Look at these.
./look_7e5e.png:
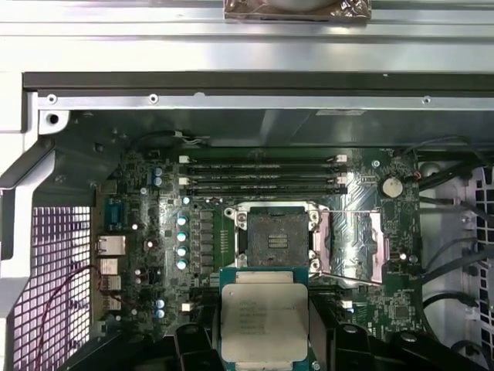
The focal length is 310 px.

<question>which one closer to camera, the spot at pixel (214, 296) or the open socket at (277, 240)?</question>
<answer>The spot at pixel (214, 296).</answer>
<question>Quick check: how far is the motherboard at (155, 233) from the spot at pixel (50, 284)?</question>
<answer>Close to 11.0 centimeters.</answer>
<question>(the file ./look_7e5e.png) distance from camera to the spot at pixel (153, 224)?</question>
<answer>Depth: 29.6 centimeters.</answer>
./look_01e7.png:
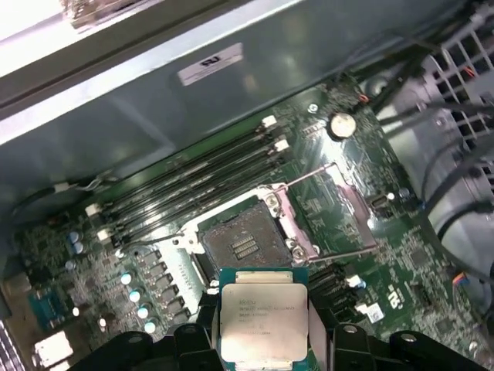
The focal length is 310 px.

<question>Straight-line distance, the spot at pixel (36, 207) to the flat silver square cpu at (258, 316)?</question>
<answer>Just about 16.4 centimeters.</answer>
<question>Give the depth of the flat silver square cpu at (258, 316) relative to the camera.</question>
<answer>Approximately 15.0 centimeters.</answer>
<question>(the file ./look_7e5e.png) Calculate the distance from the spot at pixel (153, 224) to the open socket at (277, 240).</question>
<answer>It's about 12.1 centimeters.</answer>
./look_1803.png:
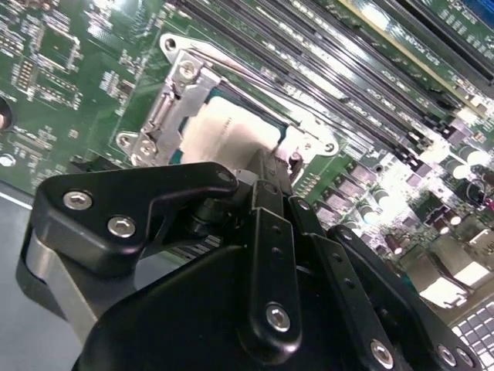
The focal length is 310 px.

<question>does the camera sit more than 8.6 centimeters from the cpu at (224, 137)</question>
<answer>Yes.</answer>
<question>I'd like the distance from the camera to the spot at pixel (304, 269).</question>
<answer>Approximately 9.7 centimeters.</answer>
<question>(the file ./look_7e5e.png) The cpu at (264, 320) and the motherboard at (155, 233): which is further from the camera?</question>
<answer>It's the motherboard.</answer>
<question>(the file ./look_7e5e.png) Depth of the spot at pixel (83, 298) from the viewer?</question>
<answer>Looks like 24.3 centimeters.</answer>
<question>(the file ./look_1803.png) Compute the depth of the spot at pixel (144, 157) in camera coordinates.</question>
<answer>It's about 16.4 centimeters away.</answer>
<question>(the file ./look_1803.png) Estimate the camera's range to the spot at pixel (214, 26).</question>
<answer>Approximately 13.7 centimeters.</answer>
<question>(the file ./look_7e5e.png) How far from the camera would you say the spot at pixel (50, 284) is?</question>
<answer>It's about 19.4 centimeters away.</answer>
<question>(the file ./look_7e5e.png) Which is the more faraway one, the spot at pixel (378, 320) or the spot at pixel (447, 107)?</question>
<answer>Looks like the spot at pixel (378, 320).</answer>
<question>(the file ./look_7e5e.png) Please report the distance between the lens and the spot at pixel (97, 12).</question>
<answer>Roughly 32.7 centimeters from the viewpoint.</answer>
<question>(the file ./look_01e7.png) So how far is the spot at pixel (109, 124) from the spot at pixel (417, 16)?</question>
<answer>About 21.7 centimeters, straight-line.</answer>
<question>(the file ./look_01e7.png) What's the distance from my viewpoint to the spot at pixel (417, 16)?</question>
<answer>Estimated at 21.1 centimeters.</answer>
